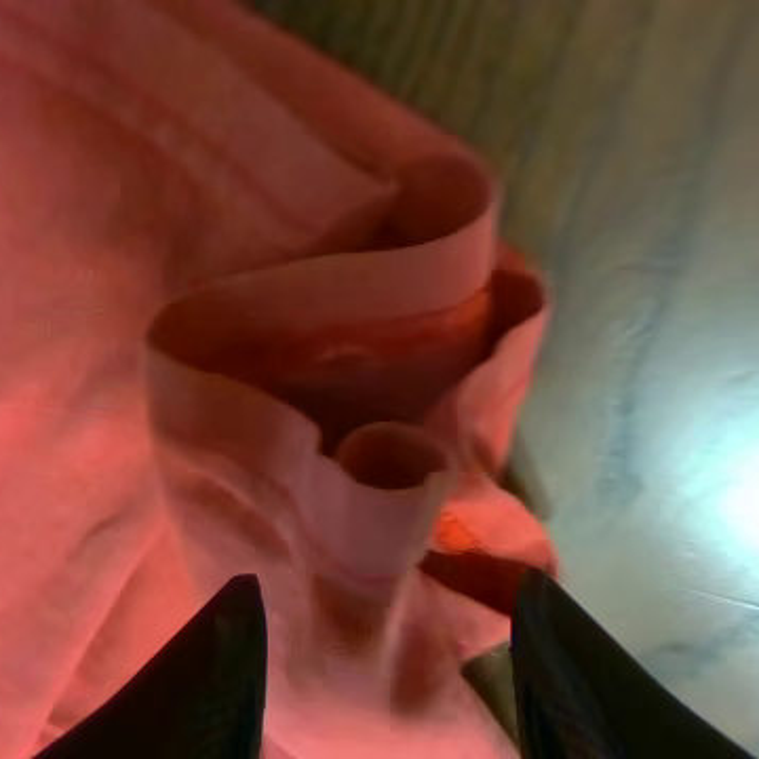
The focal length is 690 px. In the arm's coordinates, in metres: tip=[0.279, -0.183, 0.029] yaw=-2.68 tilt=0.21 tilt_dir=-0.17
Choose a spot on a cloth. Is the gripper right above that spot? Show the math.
Cloth: at (41, 180)
Spot straight below the gripper: (396, 576)
Error right in the image ≈ -0.071 m
Error up in the image ≈ 0.059 m
Image right, in the arm's axes = (cos(yaw), sin(yaw)) = (cos(-2.68), sin(-2.68)) = (-0.895, -0.445)
Image up, in the arm's axes = (-sin(yaw), cos(yaw)) = (0.445, -0.895)
Move = error right · image right + error up · image up = -0.071 · (-0.895, -0.445) + 0.059 · (0.445, -0.895) = (0.090, -0.021) m
Target = tip + move = (0.279, -0.183) + (0.090, -0.021) = (0.369, -0.204) m
Length of the move = √(0.090² + (-0.021)²) = 0.092 m
Lined up (within 0.02 m)? 0.092 ≥ 0.02, so no
